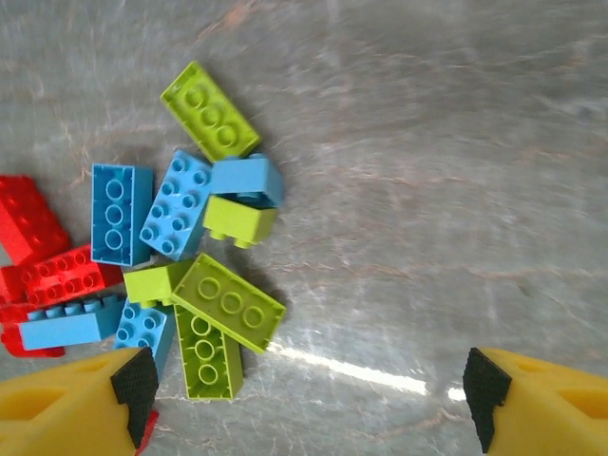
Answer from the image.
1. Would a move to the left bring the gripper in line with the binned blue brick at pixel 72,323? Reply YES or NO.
YES
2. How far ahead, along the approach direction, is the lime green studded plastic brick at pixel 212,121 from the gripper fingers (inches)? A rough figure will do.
Approximately 7 in.
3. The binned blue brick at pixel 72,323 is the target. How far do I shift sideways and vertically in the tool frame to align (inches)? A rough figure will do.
It's 6 in left and 4 in down in the gripper's frame.
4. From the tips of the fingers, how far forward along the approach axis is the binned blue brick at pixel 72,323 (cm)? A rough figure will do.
It's 12 cm.
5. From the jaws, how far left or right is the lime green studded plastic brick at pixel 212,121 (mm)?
60 mm left, more or less.
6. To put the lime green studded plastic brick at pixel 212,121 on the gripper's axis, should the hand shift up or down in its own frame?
It's up.
